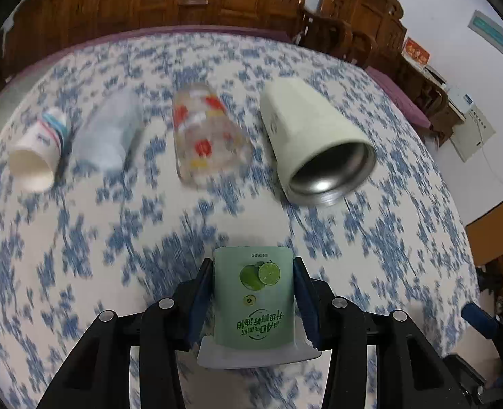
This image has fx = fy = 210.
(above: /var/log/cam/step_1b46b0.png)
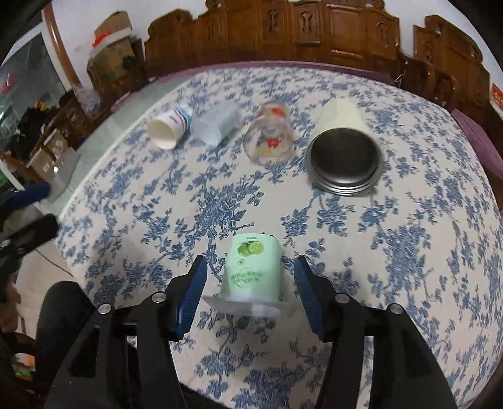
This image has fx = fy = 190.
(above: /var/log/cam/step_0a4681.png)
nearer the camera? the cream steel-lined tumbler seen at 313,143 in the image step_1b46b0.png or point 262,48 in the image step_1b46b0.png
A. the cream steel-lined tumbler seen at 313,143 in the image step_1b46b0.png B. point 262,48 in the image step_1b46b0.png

A

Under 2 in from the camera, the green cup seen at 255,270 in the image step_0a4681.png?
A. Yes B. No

B

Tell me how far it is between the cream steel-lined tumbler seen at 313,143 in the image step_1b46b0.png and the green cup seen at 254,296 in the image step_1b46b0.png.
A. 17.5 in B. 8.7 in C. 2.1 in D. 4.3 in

D

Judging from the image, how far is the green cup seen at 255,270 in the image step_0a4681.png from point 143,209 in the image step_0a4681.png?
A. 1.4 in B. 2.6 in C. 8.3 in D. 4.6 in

C

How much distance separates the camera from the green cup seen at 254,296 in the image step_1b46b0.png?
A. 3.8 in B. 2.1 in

A

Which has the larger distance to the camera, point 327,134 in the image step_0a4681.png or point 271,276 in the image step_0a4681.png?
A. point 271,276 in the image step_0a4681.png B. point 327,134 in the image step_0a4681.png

B

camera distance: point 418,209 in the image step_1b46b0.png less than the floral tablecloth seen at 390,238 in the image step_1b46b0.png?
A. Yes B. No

B

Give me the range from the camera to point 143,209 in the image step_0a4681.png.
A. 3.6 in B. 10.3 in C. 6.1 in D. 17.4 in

B

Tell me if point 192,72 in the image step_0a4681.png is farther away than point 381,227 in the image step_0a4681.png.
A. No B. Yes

B

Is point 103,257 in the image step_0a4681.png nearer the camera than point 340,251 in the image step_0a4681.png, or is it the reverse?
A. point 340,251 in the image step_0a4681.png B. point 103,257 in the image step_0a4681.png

A

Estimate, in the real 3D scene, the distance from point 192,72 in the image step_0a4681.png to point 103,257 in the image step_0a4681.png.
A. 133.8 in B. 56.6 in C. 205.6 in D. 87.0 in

B

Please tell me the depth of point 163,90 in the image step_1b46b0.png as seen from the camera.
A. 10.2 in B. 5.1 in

A

